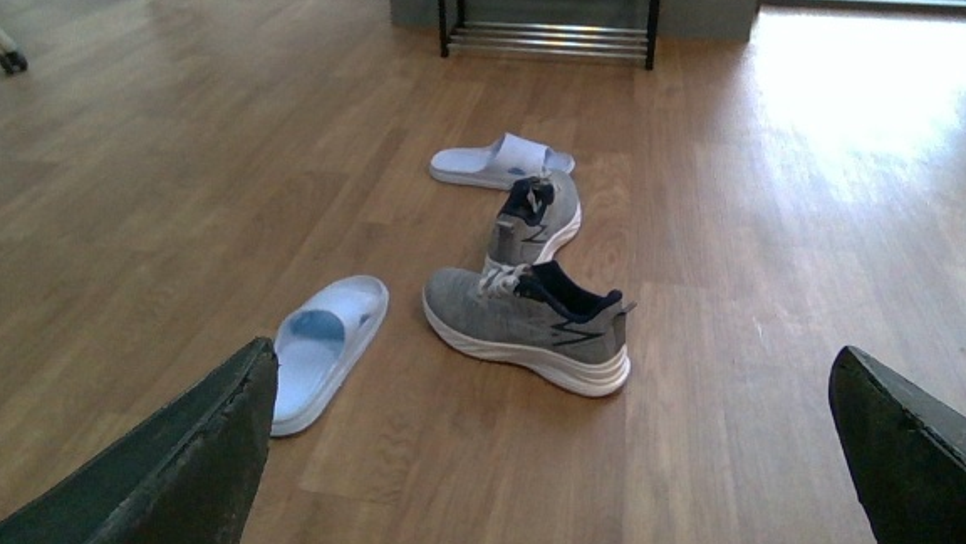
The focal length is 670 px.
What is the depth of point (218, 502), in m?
0.082
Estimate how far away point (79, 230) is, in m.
1.008
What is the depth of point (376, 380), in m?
0.758
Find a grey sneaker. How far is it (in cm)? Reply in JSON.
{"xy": [524, 314], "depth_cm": 74.6}
